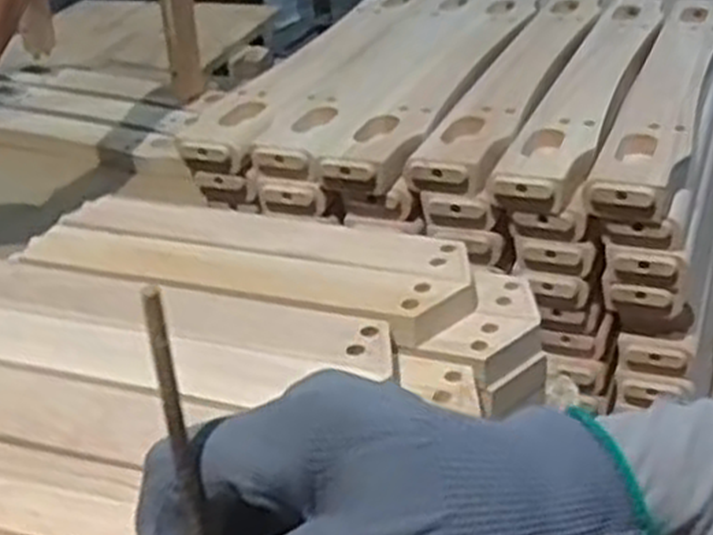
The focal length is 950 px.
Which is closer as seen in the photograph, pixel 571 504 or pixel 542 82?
pixel 571 504

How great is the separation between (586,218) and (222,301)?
0.308m

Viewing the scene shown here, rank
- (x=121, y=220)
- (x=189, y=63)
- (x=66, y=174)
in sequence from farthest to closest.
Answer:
(x=189, y=63) > (x=66, y=174) > (x=121, y=220)

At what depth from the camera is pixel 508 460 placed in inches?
10.18

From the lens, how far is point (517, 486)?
0.837ft

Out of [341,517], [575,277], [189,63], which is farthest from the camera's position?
[189,63]

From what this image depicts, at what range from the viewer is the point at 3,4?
3.194 feet

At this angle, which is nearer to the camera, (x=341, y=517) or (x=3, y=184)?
(x=341, y=517)

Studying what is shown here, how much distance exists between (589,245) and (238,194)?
1.051ft

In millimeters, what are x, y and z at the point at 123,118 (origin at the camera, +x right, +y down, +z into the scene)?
(-339, -222, 1444)

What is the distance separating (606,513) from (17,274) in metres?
0.460

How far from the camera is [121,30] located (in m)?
2.144

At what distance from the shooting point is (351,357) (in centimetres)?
50.2

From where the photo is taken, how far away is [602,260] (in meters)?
0.751

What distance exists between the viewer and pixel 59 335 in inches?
21.64

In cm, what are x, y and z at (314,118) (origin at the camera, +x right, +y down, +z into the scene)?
(-3.8, -13.8, 88.2)

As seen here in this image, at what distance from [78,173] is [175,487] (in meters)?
1.101

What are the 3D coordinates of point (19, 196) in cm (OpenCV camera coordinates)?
(-42.3, -9.3, 126.8)

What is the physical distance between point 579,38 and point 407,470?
87.3cm

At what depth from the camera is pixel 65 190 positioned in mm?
1253

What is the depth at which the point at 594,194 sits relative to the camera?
704 millimetres

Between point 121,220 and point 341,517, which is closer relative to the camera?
point 341,517

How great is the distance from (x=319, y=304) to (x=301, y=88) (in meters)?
0.442
